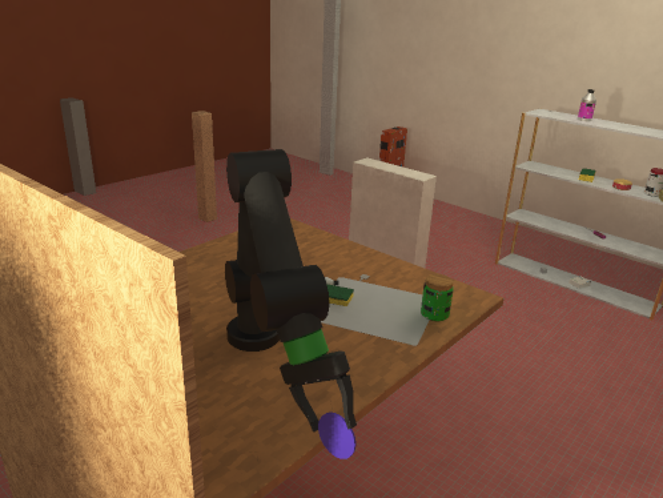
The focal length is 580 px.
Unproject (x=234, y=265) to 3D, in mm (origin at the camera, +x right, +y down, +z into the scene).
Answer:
(-227, 39, 1376)

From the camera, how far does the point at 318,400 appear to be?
4.204 feet

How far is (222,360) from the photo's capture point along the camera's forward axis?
1.402 m

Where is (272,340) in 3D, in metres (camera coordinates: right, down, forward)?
(-0.147, 0.227, 1.447)

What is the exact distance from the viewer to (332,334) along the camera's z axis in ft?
4.994

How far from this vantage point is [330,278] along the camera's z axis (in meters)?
1.746

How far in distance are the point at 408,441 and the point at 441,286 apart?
778 millimetres

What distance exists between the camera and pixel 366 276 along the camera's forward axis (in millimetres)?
1829

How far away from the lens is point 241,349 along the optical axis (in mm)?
1436

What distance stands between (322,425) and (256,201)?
17.56 inches

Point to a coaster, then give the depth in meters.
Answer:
(337, 436), 1.030 meters

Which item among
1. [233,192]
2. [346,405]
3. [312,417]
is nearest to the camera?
[346,405]

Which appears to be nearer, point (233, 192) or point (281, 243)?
point (281, 243)

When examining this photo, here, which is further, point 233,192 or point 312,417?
point 233,192

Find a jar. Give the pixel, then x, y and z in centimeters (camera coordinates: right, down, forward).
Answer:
[437,297], at (28.4, 13.1, 156.6)

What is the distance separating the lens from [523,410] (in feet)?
7.365

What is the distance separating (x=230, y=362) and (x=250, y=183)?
1.508 feet

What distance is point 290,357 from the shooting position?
1.019m

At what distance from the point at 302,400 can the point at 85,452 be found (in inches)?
18.57
